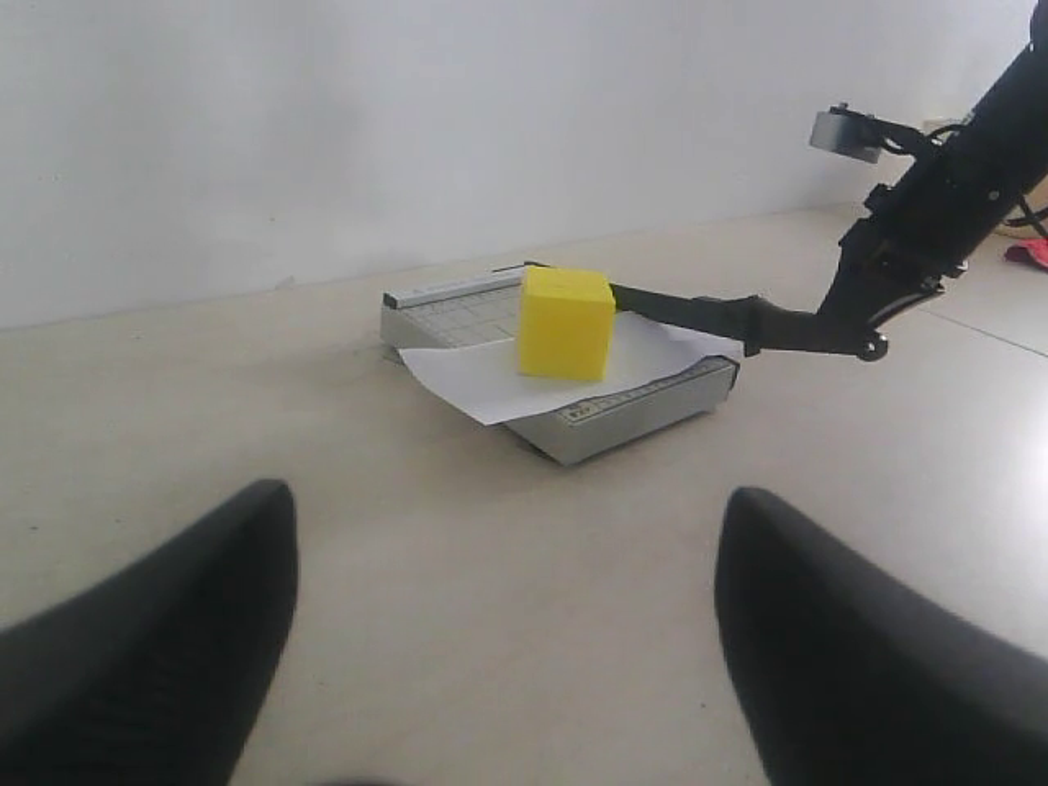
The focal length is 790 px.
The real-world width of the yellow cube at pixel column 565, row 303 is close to 64 millimeters.
